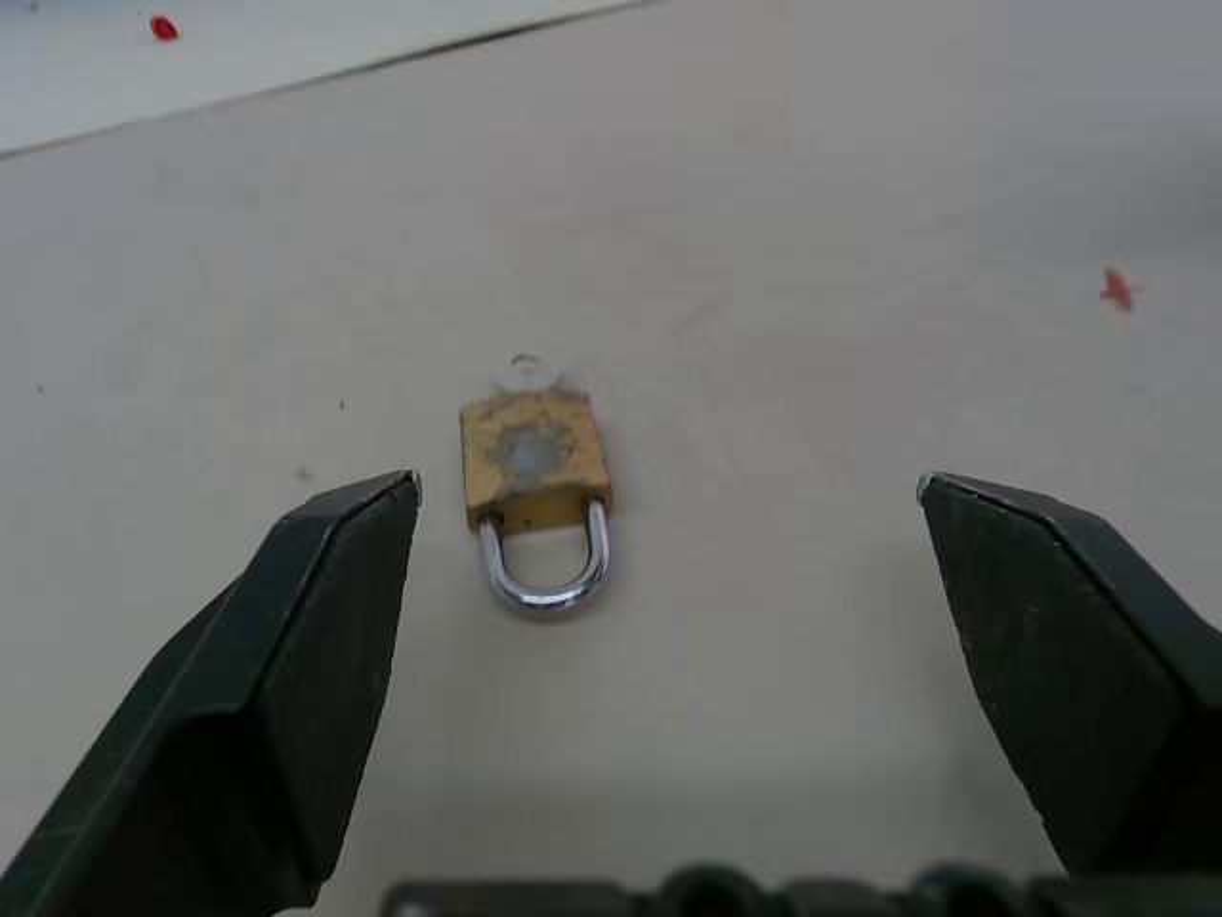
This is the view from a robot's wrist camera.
**Question:** Find the true width of the padlock. I need it in centimetres.
**Answer:** 2.2 cm.

